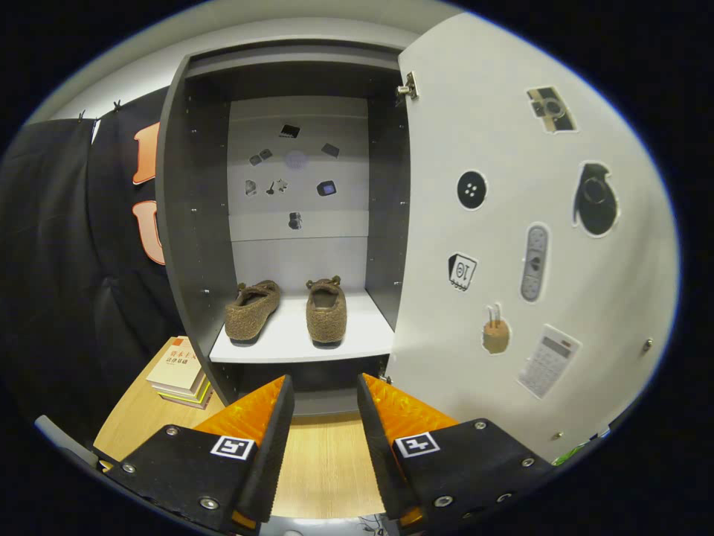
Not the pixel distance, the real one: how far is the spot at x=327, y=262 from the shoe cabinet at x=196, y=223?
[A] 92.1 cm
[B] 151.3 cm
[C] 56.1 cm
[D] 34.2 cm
D
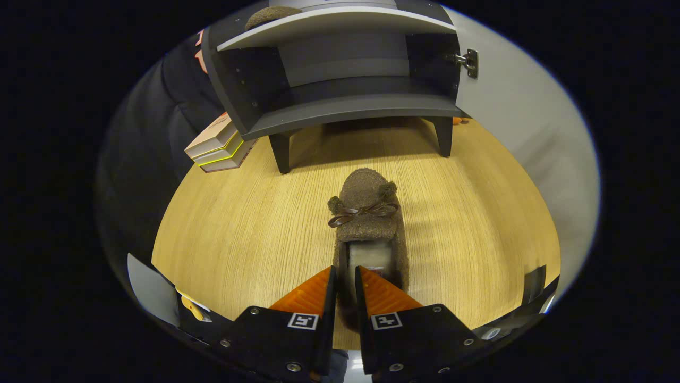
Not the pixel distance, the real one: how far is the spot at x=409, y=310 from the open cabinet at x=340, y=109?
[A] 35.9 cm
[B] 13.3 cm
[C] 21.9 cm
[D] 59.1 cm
C
